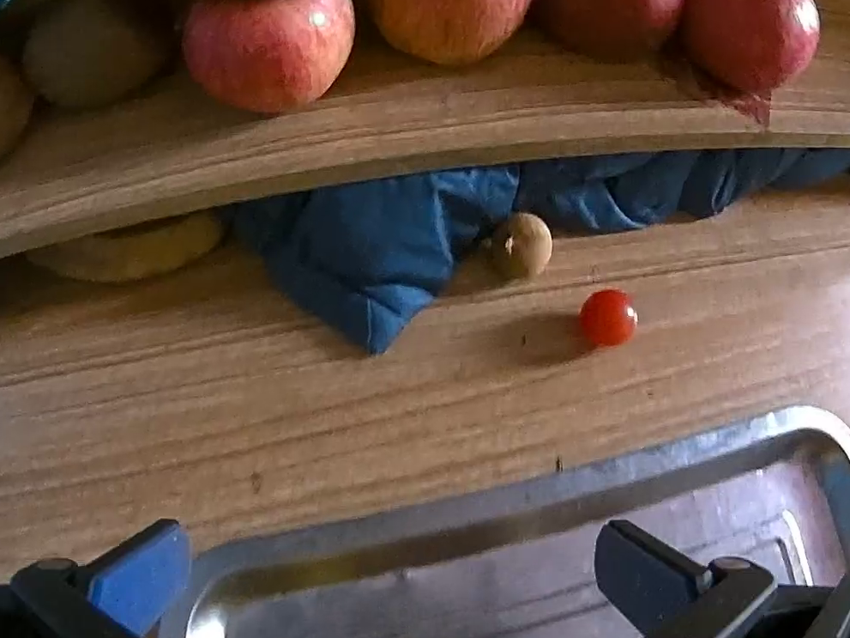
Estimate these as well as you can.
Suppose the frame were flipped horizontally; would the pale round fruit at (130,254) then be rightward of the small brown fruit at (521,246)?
yes
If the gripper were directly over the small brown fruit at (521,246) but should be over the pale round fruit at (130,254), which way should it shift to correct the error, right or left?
left
